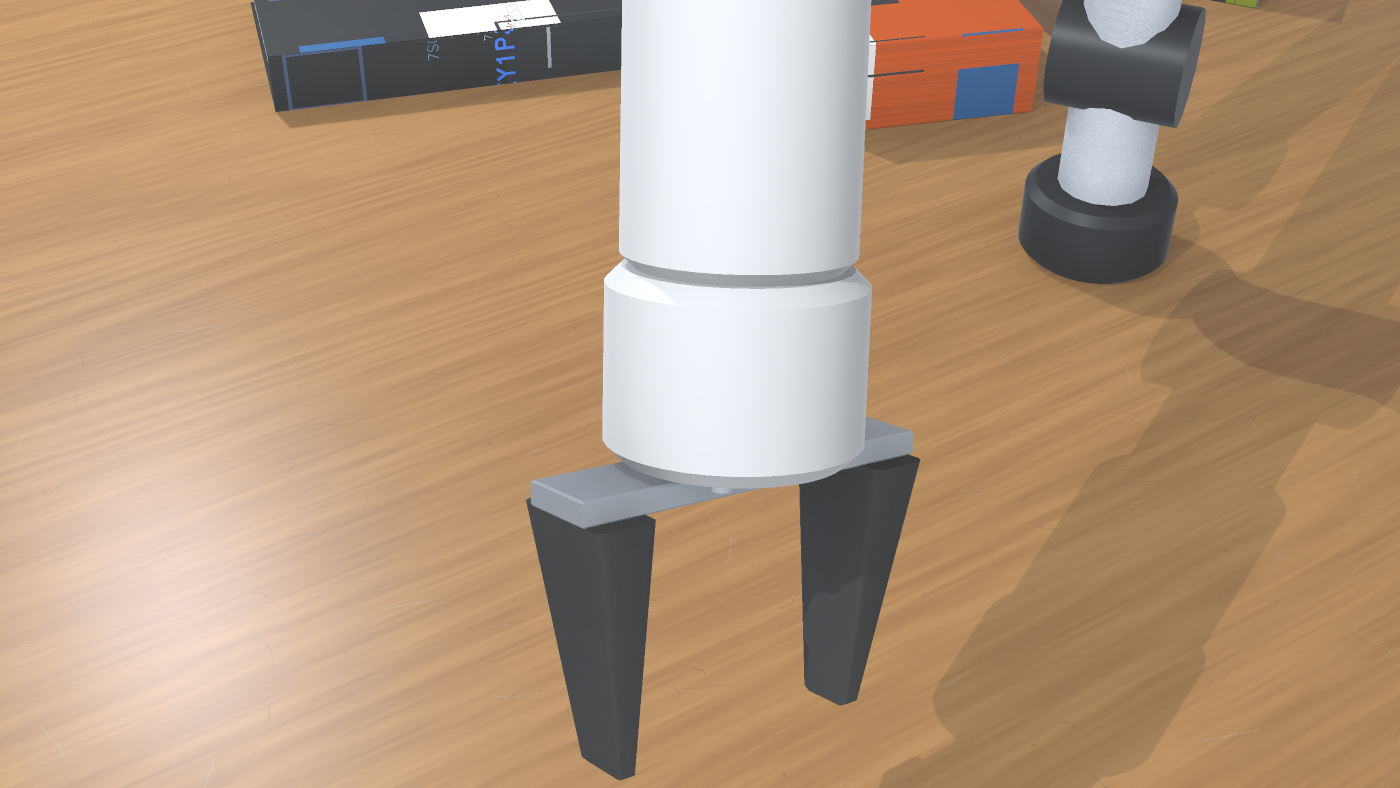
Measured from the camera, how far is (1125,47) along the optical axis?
763mm

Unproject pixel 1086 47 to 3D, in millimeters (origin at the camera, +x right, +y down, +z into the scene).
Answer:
(164, -147, 768)

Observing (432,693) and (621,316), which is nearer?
(621,316)

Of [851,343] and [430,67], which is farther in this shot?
[430,67]

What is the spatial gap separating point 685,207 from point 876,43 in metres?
0.556

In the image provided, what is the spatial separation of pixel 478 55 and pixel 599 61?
0.066m

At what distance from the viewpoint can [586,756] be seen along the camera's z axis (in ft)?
1.349

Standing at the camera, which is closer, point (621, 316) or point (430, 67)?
point (621, 316)

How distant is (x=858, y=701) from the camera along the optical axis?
2.022 feet

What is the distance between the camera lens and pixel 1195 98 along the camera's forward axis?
968 mm

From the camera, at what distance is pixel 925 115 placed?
938mm

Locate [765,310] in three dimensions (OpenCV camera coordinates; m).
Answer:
(0.014, -0.017, 0.375)

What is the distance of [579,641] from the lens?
1.300ft

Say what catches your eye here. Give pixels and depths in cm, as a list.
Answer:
- book (427,45): 94.3 cm

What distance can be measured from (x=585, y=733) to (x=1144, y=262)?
1.597ft

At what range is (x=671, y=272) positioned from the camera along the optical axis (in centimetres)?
38.1

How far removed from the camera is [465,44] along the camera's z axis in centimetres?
94.9

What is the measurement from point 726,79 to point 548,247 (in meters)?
0.481
